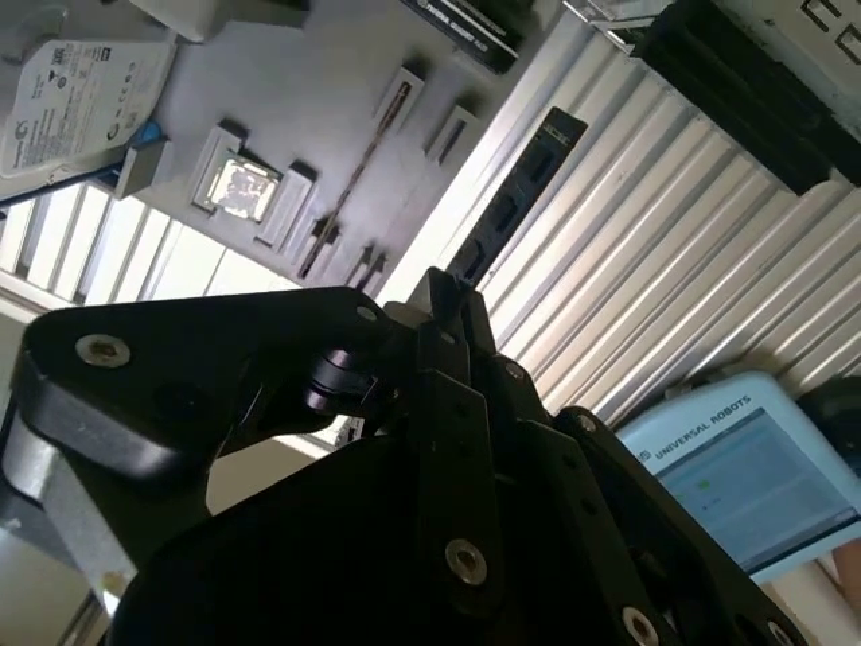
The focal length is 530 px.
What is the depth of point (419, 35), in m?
0.29
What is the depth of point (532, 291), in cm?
37.3
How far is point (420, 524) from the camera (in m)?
0.07
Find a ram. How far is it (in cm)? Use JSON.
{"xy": [519, 197], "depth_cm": 14.4}
